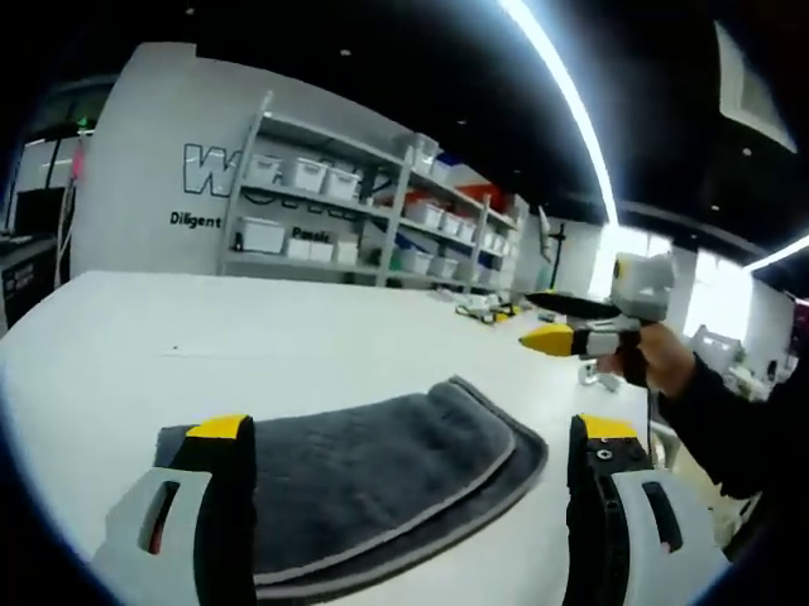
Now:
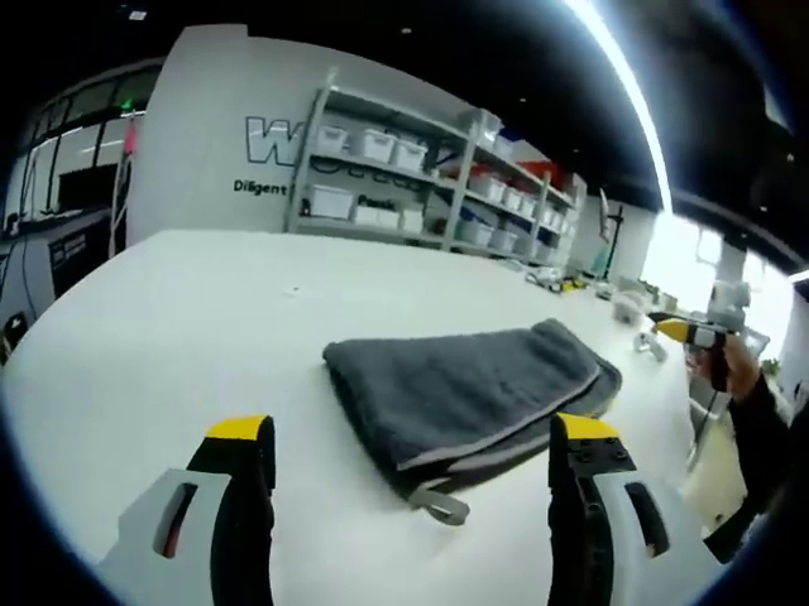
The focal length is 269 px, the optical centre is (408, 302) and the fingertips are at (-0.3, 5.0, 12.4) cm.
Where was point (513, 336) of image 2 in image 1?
[394, 410]
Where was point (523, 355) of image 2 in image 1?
[399, 440]
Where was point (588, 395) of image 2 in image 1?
[491, 487]
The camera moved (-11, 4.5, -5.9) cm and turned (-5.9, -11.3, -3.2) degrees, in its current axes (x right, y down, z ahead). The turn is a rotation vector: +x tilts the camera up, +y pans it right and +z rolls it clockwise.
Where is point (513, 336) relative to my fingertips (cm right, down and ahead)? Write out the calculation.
In image 1: (394, 410)
Lens distortion: too large to triangulate
Depth by eye ~ 35.0 cm
Right of the camera ~ 14.6 cm
Down from the camera ~ 4.7 cm
From the fingertips = (right, down, depth) - fingertips = (14.6, 4.7, 35.0) - (-0.3, 5.0, 12.4) = (14.9, -0.3, 22.6) cm
Is that point where the fingertips would close? no
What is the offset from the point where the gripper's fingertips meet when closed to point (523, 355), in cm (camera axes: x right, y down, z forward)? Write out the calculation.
In image 1: (399, 440)
Lens distortion: too large to triangulate
Depth by eye ~ 30.5 cm
Right of the camera ~ 14.3 cm
Down from the camera ~ 6.5 cm
From the fingertips = (right, down, depth) - fingertips = (14.3, 6.5, 30.5) - (-0.3, 5.0, 12.4) = (14.6, 1.5, 18.1) cm
Is that point where the fingertips would close? no
